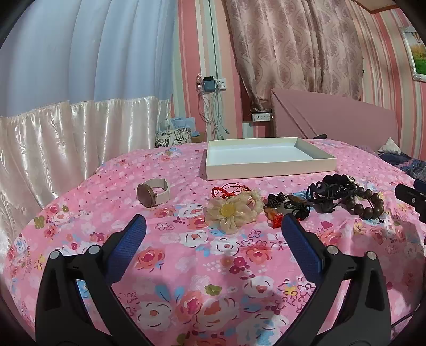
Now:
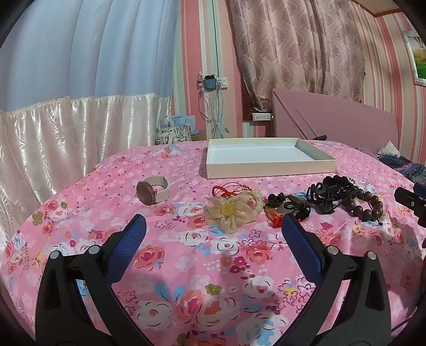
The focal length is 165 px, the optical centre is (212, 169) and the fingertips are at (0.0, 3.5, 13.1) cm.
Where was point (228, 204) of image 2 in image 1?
[228, 205]
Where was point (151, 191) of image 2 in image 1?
[151, 193]
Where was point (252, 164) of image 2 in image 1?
[251, 165]
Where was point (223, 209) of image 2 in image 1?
[223, 210]
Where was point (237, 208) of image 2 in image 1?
[236, 209]
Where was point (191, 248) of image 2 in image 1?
[191, 249]
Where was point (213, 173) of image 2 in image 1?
[212, 175]
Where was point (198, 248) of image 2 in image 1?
[198, 249]
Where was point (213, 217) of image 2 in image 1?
[213, 218]
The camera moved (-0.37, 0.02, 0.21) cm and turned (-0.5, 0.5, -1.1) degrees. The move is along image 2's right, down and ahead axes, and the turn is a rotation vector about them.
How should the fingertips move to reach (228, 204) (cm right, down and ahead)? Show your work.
In image 1: (228, 205)
Lens distortion: small
Without the rotation = (228, 205) rotated by (0.5, -0.5, 1.1) degrees = (226, 204)
Parallax in x = 226 − 228 = -2 px, too small to triangulate
Depth by eye ≈ 22.2 cm
Right of the camera = (x − centre x) × depth / focal length = (228 − 212) × 22.2 / 165 = 2.2 cm
Down from the camera = (y − centre y) × depth / focal length = (204 − 169) × 22.2 / 165 = 4.7 cm
From the fingertips = (right, down, depth) − fingertips = (2.2, 4.7, 22.2) − (0.0, 3.5, 13.1) = (2.2, 1.2, 9.1) cm
If I closed now, would that point be between the fingertips? no
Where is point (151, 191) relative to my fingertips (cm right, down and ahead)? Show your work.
In image 1: (151, 193)
Lens distortion: small
Without the rotation = (151, 193) rotated by (0.5, -0.5, 1.1) degrees = (149, 190)
Parallax in x = 149 − 151 = -2 px, too small to triangulate
Depth by eye ≈ 26.1 cm
Right of the camera ≈ -10.3 cm
Down from the camera ≈ 3.6 cm
From the fingertips = (right, down, depth) − fingertips = (-10.3, 3.6, 26.1) − (0.0, 3.5, 13.1) = (-10.3, 0.1, 13.0) cm
If I closed now, would that point be between the fingertips? no
